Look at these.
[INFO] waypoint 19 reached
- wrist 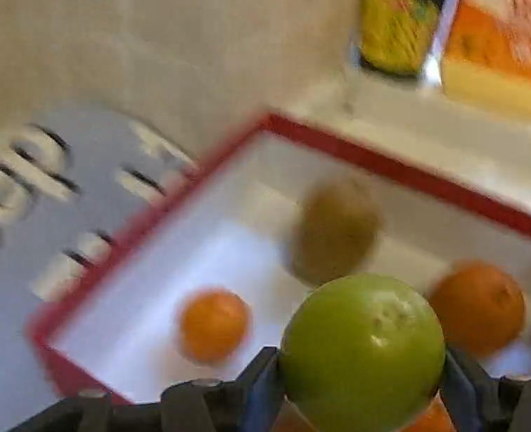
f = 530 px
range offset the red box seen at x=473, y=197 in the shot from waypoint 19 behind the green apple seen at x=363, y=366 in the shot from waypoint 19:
18.4 centimetres
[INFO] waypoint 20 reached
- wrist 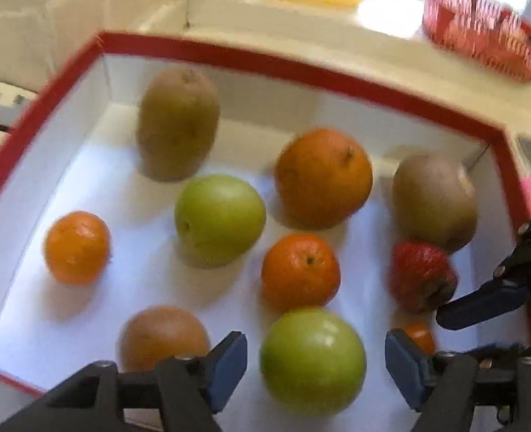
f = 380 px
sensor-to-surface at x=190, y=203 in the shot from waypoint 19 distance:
31.4 centimetres
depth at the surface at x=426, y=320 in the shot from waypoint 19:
12.9 centimetres
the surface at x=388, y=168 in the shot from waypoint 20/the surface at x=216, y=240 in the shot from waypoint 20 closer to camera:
The surface at x=216, y=240 in the shot from waypoint 20
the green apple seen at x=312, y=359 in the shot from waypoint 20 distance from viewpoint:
13.0 centimetres
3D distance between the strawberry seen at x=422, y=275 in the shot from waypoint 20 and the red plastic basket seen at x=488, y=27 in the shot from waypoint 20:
35.2 centimetres
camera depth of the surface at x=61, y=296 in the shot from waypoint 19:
23.2 centimetres
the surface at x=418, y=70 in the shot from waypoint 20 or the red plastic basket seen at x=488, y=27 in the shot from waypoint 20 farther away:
The surface at x=418, y=70 in the shot from waypoint 20
